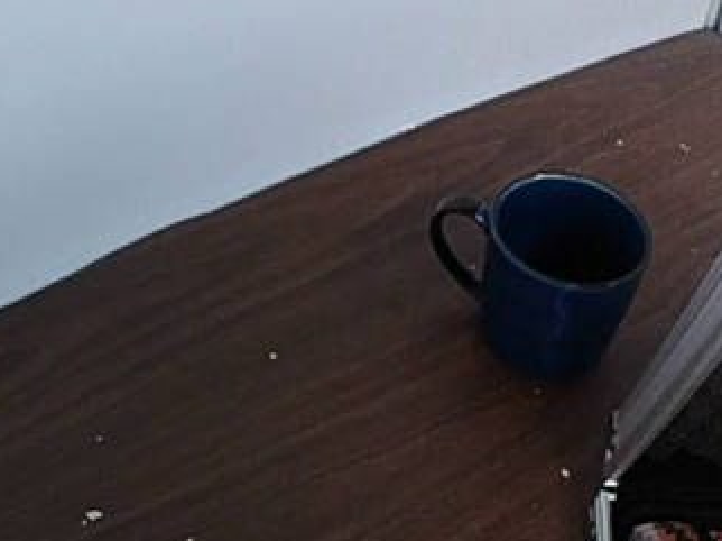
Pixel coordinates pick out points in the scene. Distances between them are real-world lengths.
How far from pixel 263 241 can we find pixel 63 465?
0.653 feet

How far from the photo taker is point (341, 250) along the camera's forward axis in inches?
19.52

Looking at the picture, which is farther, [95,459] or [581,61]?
[581,61]

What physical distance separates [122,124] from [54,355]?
14.9cm

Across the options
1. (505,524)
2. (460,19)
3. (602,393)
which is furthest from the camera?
(460,19)

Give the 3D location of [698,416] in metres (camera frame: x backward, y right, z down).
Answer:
(-0.307, 0.150, 0.060)

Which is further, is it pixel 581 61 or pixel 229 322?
pixel 581 61

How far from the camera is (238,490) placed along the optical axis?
374 mm

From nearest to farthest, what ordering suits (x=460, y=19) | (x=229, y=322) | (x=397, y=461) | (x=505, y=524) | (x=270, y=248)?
(x=505, y=524), (x=397, y=461), (x=229, y=322), (x=270, y=248), (x=460, y=19)

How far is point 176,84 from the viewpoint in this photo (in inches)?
17.87

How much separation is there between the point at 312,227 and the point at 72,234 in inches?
6.32

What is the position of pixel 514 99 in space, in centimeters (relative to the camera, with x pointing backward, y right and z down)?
(-62.5, 13.1, -14.5)

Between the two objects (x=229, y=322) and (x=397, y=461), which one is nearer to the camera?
(x=397, y=461)

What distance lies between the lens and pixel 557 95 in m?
0.633

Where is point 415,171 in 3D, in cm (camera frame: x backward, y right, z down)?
(-55.3, 4.1, -7.2)

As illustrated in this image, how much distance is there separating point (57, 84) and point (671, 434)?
37.5cm

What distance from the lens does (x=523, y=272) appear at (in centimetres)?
37.4

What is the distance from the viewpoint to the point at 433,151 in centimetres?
57.0

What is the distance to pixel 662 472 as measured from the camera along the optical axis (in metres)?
0.338

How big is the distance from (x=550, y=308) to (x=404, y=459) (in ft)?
0.359

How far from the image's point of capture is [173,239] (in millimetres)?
503

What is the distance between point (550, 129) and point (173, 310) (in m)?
0.334

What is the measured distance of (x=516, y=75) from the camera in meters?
0.638
